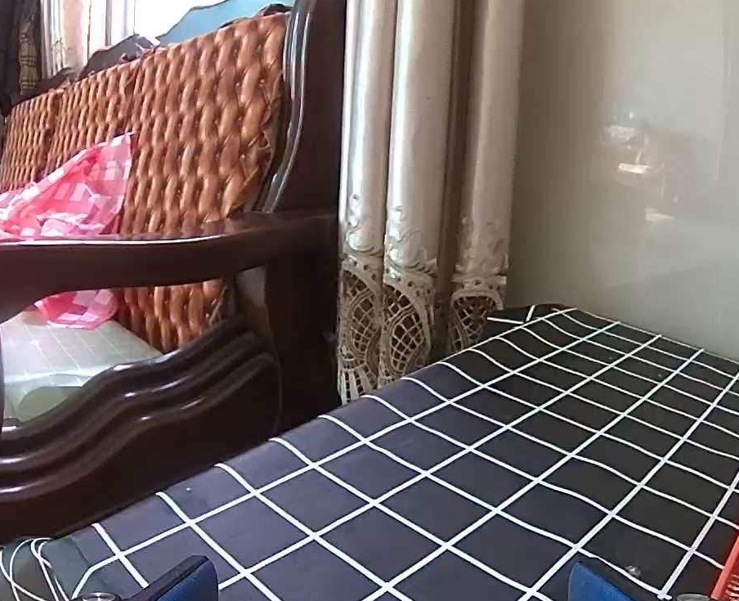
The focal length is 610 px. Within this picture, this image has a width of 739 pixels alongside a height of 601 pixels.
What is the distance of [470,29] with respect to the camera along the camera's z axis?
0.569 metres

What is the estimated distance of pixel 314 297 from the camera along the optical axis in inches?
28.52

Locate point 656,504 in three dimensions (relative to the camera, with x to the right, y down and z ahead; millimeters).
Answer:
(151, 102, 282)

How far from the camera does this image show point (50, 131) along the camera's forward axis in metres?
1.404

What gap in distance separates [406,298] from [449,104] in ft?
0.652

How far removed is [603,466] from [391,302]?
1.075 ft

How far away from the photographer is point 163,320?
2.697 ft

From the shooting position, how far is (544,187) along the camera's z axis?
0.652m

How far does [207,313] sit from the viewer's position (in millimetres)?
747

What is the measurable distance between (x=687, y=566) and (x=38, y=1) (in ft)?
7.045

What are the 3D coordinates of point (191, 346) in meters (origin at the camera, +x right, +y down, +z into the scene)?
(-0.209, 0.049, 0.698)

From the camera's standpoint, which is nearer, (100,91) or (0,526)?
(0,526)

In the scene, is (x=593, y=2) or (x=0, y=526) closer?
(x=0, y=526)

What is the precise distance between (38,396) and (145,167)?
468 mm

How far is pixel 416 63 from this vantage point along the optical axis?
1.823 feet

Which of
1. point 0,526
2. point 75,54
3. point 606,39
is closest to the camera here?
point 0,526

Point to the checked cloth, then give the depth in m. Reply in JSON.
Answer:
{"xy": [478, 459], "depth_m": 0.325}

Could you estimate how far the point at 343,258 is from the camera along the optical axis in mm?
655
